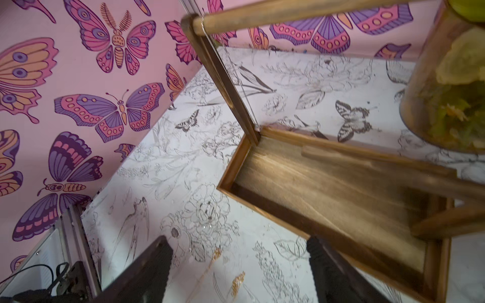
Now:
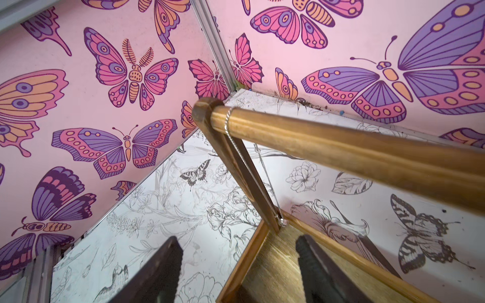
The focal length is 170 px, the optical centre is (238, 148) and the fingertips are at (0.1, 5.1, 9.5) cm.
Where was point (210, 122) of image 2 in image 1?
[193, 28]
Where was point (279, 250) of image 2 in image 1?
[259, 154]
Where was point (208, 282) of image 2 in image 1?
[209, 188]
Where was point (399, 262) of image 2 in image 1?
[337, 140]
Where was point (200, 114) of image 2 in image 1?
[184, 25]
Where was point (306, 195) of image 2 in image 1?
[277, 115]
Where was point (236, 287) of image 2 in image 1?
[230, 182]
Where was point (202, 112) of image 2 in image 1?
[187, 21]
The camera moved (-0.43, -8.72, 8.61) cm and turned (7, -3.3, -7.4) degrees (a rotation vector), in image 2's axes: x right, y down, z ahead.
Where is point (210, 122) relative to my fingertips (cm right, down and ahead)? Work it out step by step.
Same point in image 1: (193, 28)
Lens distortion: small, but non-square pixels can throw off triangulation
Depth by eye ≈ 11.9 cm
Right of the camera = (x − centre x) × depth / focal length = (210 − 238) × 11.9 / 170 = -2.0 cm
Down from the camera = (y − centre y) × depth / focal length = (122 − 148) × 11.9 / 170 = -1.8 cm
From the fingertips = (right, down, depth) − fingertips = (-2.0, -1.8, 11.9) − (0.1, 5.1, 9.5) = (-2.1, -6.9, 2.4) cm
Would closing now pinch that exact spot? no
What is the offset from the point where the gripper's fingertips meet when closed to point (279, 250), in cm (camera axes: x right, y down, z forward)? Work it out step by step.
Same point in image 1: (259, 154)
Lens distortion: small, but non-square pixels can throw off triangulation
Depth by eye ≈ 26.9 cm
Right of the camera ≈ 6.6 cm
Down from the camera ≈ 15.0 cm
From the fingertips = (right, down, depth) − fingertips = (6.6, 15.0, 26.9) − (0.1, 5.1, 9.5) = (6.5, 9.9, 17.4) cm
Would closing now pinch that exact spot? no
